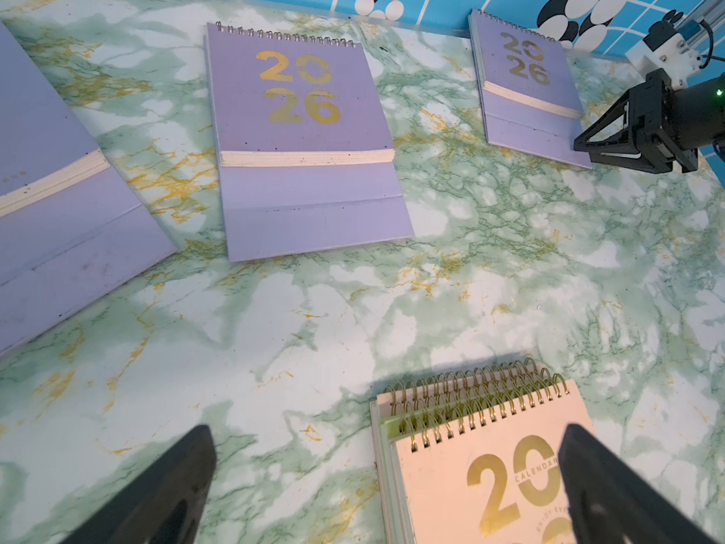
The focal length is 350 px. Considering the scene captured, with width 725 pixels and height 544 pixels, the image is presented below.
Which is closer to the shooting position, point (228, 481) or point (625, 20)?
point (228, 481)

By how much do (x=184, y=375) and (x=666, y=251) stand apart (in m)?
0.522

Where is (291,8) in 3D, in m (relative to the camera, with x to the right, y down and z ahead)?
(-0.077, -0.270, 0.370)

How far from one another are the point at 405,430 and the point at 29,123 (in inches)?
12.34

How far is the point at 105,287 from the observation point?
23.3 cm

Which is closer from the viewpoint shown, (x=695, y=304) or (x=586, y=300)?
(x=586, y=300)

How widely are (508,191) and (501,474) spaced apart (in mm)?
254

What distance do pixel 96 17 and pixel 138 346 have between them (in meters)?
0.268

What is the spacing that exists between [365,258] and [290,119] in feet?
0.427

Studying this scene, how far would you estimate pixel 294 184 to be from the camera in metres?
0.293

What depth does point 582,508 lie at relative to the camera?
0.283 ft

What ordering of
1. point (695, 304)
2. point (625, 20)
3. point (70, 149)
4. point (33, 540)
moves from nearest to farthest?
1. point (33, 540)
2. point (70, 149)
3. point (695, 304)
4. point (625, 20)

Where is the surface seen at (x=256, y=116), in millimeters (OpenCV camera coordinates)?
(-88, -122, 290)

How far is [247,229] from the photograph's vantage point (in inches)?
10.55

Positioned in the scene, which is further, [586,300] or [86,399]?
[586,300]

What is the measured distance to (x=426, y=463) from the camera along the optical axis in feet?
0.714

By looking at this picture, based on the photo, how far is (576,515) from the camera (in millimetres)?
89

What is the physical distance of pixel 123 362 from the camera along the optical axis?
0.741 feet

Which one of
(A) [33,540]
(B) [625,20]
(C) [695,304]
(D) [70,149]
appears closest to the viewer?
(A) [33,540]

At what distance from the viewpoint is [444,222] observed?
330 mm

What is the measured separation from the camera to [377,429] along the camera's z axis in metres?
0.244

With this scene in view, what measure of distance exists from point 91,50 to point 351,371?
12.47 inches

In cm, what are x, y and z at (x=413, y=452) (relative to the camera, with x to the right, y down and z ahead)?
(3.2, 10.1, 22.0)
